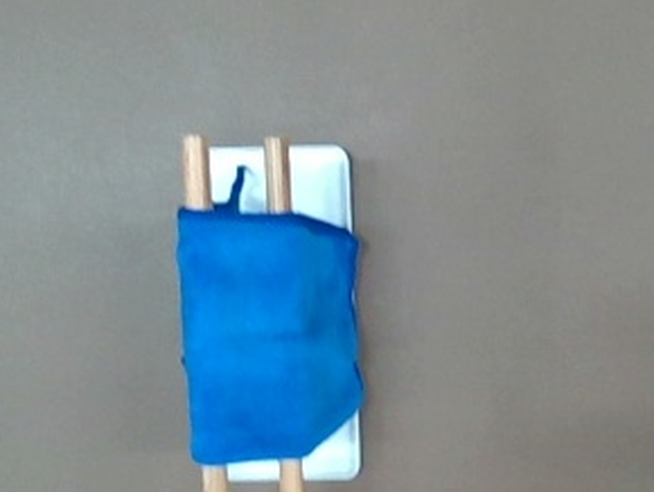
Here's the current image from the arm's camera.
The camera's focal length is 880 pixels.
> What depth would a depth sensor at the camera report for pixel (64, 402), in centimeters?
approximately 67.9 centimeters
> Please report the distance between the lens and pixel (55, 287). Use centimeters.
approximately 67.8 centimeters
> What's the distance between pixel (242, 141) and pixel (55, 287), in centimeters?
approximately 17.5 centimeters
